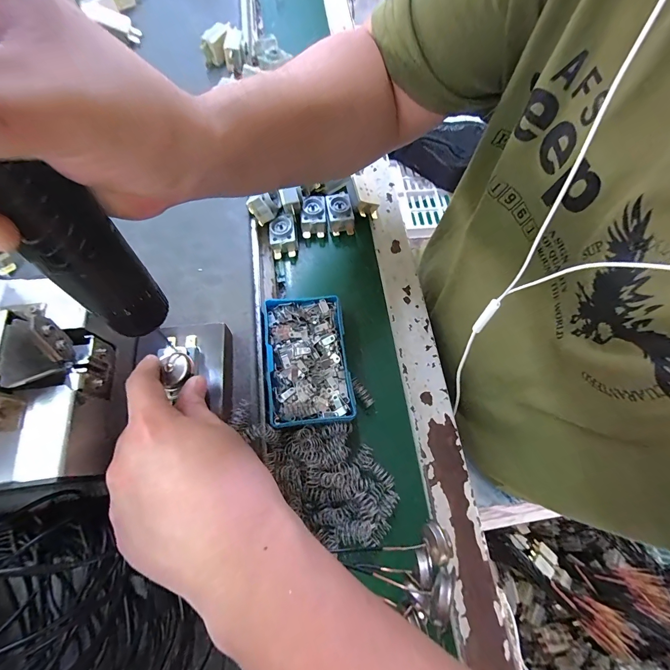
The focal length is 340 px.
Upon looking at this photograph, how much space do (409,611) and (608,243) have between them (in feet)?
0.813

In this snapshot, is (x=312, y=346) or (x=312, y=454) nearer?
(x=312, y=454)

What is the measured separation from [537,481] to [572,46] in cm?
28.5

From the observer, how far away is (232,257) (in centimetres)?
31.7

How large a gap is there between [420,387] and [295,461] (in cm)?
13.0

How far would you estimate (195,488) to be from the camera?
0.504 feet

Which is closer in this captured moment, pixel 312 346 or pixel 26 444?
pixel 26 444

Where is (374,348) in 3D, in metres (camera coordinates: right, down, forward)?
(0.042, 0.015, 0.352)

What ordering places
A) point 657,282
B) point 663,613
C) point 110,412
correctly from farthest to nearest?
point 663,613 → point 110,412 → point 657,282

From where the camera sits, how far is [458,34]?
217 millimetres

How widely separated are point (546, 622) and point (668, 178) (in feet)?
2.715

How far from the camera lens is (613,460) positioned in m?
0.212

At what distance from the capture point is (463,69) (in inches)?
9.29

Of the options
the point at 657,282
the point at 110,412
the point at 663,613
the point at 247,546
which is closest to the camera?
the point at 247,546

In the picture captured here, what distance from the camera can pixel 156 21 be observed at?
42.8cm

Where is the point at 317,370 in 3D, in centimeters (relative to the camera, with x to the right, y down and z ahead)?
(-1.6, 3.2, 29.8)

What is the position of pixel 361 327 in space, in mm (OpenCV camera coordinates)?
(27, -8, 354)

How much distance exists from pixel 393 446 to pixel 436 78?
1.005 ft

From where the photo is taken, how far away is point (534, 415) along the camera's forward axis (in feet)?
0.879

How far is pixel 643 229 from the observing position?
17.0 cm

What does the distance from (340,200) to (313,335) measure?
15.8 centimetres

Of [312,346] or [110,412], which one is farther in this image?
[312,346]

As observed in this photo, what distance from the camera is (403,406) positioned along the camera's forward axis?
1.123ft
